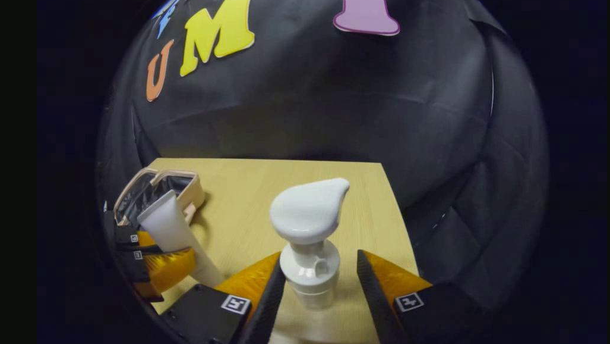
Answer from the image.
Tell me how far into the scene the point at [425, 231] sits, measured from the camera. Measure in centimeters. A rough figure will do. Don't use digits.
seventy-eight centimetres
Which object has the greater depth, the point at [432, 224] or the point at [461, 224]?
the point at [432, 224]
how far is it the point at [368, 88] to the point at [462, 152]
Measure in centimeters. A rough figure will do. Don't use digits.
forty-two centimetres
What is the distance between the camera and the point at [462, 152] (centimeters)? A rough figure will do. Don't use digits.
fifty-two centimetres
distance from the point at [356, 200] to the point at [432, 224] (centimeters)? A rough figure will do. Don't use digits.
sixty-one centimetres
